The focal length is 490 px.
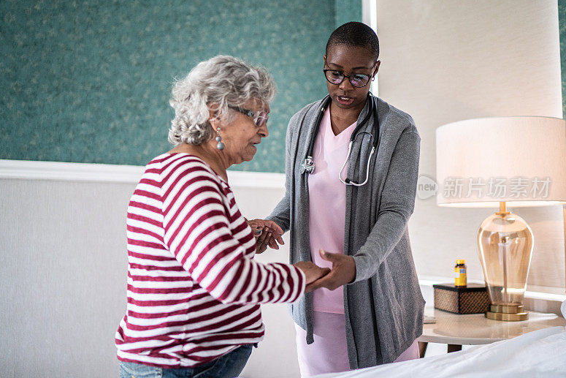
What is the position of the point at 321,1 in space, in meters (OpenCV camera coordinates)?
(0.25, -1.19, 3.12)

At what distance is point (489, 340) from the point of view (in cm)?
170

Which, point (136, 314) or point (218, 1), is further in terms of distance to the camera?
point (218, 1)

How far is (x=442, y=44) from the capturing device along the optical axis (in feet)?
8.67

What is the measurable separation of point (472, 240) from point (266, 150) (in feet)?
4.11

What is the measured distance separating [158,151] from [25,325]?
1047mm

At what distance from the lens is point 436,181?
2701 millimetres

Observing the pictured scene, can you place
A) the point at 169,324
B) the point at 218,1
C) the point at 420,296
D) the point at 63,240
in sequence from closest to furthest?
the point at 169,324 → the point at 420,296 → the point at 63,240 → the point at 218,1

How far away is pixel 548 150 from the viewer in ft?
6.12

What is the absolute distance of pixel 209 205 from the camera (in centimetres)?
95

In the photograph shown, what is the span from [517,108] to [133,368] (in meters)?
2.05

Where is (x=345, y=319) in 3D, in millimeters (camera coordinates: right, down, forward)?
(177, 368, 1390)

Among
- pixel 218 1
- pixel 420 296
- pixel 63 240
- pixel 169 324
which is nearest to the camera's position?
pixel 169 324

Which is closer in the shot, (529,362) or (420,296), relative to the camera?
(529,362)

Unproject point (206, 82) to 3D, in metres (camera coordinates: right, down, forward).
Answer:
(-0.18, -0.25, 1.16)

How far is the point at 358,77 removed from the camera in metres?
1.45

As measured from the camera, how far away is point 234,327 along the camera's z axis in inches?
41.1

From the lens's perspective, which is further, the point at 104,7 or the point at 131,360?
the point at 104,7

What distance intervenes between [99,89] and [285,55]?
1109 millimetres

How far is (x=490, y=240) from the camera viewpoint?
2036 millimetres

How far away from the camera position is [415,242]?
2.78 m

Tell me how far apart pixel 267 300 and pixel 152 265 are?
24cm

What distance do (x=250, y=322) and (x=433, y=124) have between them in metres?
1.95
